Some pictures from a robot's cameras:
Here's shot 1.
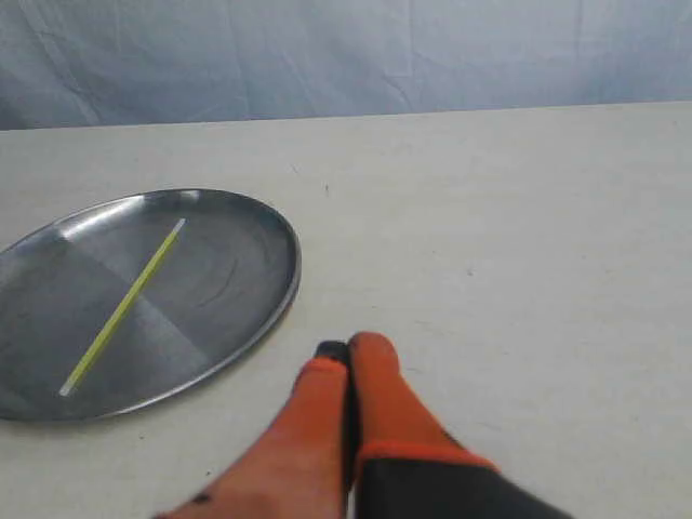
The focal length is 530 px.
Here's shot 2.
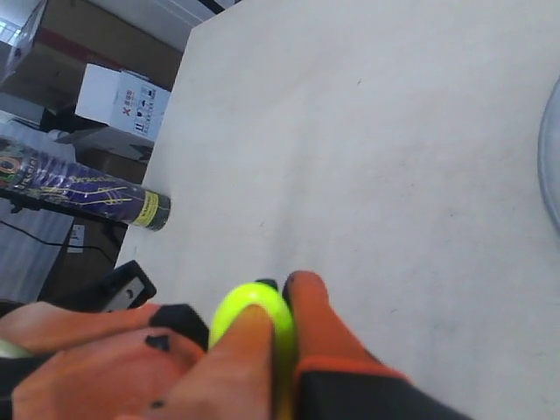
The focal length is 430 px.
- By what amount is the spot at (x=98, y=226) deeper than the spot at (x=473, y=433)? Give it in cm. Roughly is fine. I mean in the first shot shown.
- 18 cm
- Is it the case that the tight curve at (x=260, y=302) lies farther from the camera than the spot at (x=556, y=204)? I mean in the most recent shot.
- No
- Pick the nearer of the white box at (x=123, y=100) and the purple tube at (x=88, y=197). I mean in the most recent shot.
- The purple tube
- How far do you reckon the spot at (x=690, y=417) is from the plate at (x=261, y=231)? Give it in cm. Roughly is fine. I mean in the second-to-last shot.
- 32 cm
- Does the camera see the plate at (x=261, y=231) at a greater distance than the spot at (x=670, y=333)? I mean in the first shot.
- Yes
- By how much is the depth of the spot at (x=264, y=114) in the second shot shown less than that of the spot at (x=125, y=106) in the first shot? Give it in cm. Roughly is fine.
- 17 cm
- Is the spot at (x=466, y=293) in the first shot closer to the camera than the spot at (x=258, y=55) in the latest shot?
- Yes
